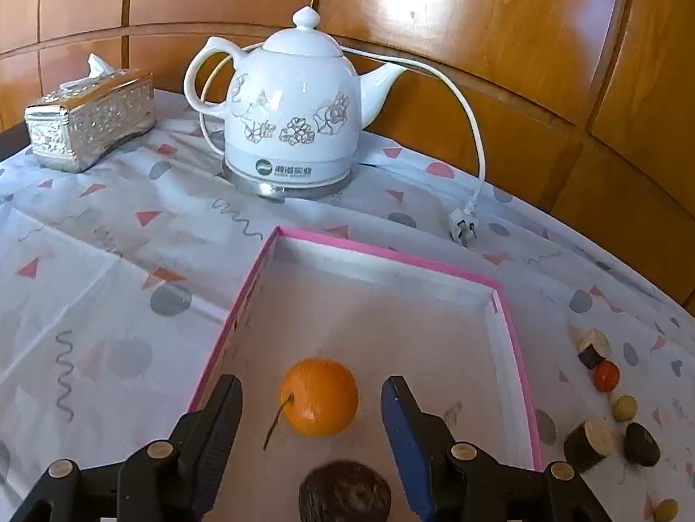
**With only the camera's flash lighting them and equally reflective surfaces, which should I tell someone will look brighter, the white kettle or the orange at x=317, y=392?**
the orange

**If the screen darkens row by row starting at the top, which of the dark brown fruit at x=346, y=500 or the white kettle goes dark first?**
the white kettle

